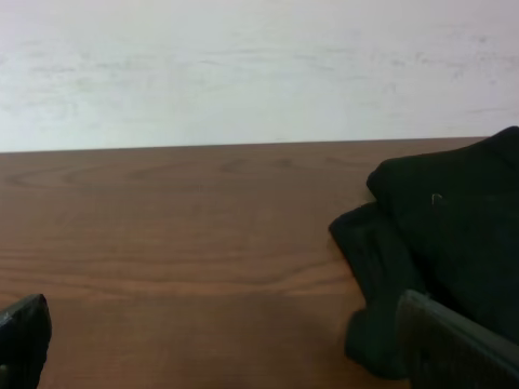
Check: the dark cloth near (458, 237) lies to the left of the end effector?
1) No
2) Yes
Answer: 1)
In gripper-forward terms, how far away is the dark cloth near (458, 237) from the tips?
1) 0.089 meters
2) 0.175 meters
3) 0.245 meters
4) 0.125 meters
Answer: 2)
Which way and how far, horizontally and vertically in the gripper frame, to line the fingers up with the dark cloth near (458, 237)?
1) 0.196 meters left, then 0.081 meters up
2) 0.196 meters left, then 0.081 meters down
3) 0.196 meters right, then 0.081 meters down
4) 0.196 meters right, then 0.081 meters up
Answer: 3)
